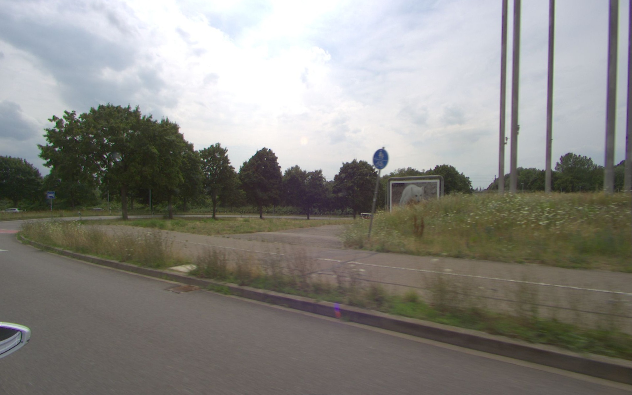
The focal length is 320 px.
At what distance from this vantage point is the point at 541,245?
7.66 meters

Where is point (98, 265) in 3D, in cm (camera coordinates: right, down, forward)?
(-557, 152, 826)

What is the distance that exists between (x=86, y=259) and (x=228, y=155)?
4943 cm

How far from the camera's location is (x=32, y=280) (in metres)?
6.47

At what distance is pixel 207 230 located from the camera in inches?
567

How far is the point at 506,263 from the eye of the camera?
6.99 meters

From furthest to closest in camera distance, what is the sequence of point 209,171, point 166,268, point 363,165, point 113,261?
point 363,165 → point 209,171 → point 113,261 → point 166,268

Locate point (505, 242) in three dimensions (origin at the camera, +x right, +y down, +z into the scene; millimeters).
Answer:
(5152, 1026, 8811)

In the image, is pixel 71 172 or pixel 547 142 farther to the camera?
pixel 71 172

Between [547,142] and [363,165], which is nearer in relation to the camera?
[547,142]

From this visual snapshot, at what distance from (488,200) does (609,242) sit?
6.51m

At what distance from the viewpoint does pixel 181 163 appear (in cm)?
4193

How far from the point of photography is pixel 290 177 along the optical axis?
6687cm

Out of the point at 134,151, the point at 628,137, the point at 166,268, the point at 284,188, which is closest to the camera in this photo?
the point at 166,268

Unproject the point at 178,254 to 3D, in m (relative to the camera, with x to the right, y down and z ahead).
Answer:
(-3.34, 1.18, 7.83)

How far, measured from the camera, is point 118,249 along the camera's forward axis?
820 cm

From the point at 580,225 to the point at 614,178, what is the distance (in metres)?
4.43

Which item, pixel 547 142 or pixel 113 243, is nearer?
pixel 113 243

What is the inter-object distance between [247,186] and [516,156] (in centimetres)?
5242

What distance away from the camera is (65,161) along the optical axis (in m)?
35.5

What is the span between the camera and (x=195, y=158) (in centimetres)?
4743

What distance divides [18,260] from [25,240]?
659cm

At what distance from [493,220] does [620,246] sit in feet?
14.5
